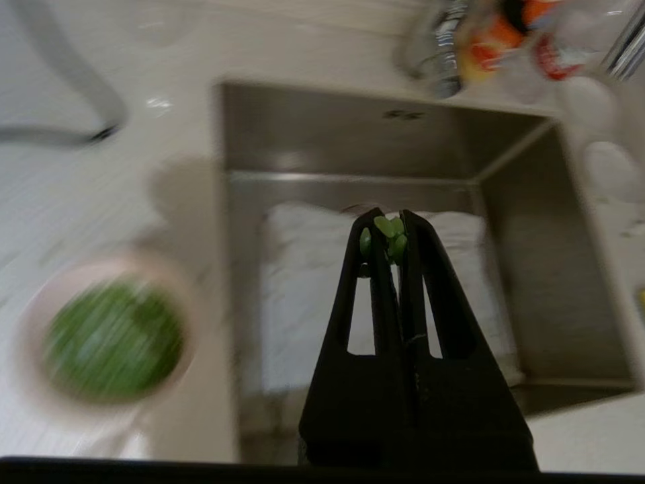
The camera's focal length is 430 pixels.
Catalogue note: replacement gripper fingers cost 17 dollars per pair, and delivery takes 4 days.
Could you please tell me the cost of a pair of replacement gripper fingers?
17 dollars per pair.

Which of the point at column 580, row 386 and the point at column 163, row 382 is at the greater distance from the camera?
The point at column 580, row 386

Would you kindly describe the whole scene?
A black gripper holds a bit of greenery over a rectangular metal sink with something flat and whitish at the bottom. To the left, a pale bowl full of green leafy material sits on a light countertop. Several bottles and other containers stand behind the sink, and parts of the image are blurred.

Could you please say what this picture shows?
It shows a black two-fingered gripper holding a small piece of green plant above a stainless steel sink set in a pale countertop.

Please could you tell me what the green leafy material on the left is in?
It is in a pale, round bowl.

